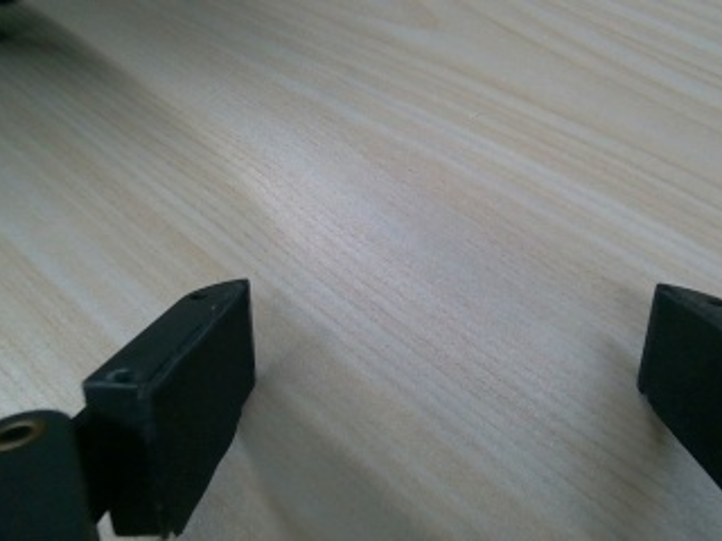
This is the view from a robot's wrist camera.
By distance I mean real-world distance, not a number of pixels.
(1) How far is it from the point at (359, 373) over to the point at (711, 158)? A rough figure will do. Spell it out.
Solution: eleven centimetres
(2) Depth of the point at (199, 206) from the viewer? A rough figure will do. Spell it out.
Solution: thirteen centimetres
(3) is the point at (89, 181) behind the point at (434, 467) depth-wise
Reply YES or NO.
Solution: YES
